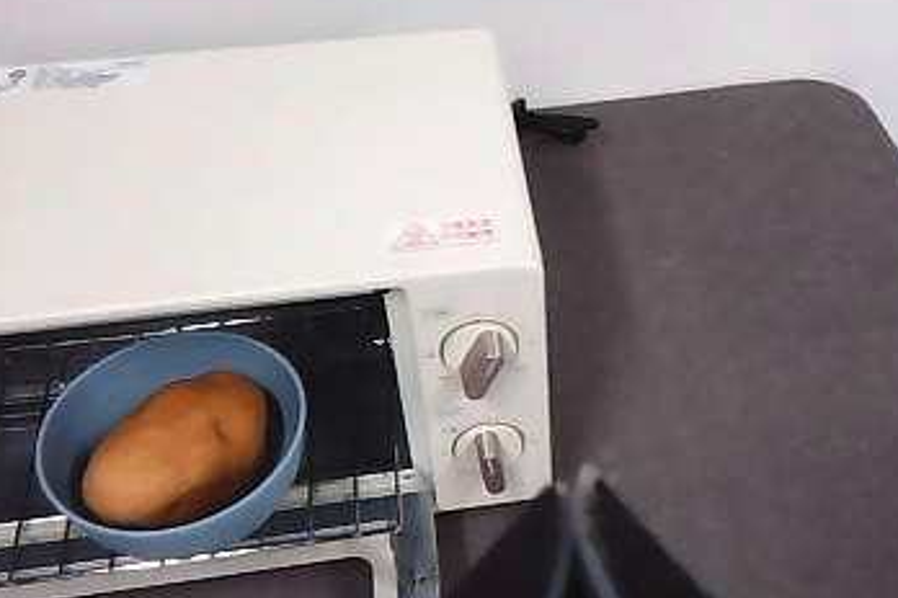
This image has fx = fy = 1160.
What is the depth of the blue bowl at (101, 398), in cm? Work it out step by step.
True span ≈ 10.2 cm
Opposite edges: (160, 337), (182, 555)
Apparent span = sqrt((182 - 160)^2 + (555 - 337)^2) = 219 px
Depth = focal length * true span / apparent span = 1160 * 10.2 / 219 = 54.0 cm
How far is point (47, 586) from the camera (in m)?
0.624
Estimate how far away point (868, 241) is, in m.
0.844
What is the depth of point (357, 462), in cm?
62.1
